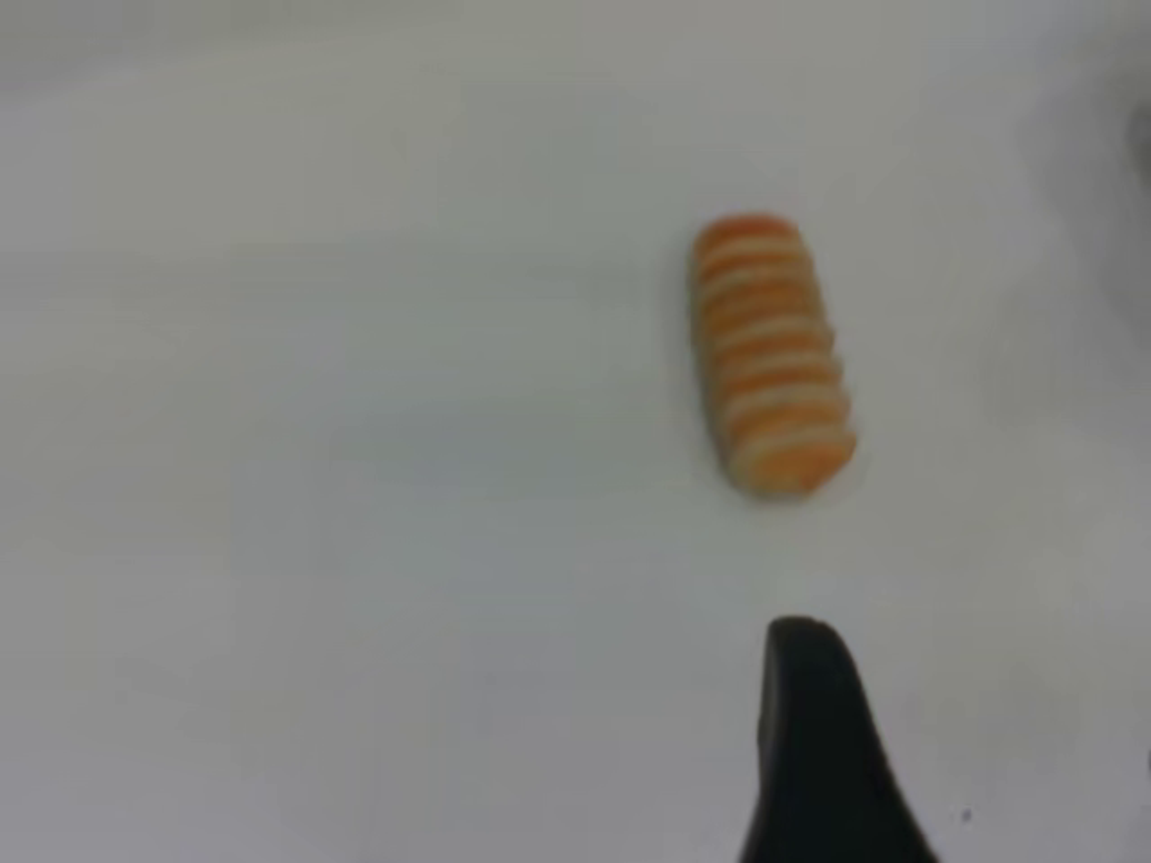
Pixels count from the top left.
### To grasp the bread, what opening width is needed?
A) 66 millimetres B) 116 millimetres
A

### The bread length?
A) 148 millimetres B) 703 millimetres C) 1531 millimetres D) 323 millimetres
A

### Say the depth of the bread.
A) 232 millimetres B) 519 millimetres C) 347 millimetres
B

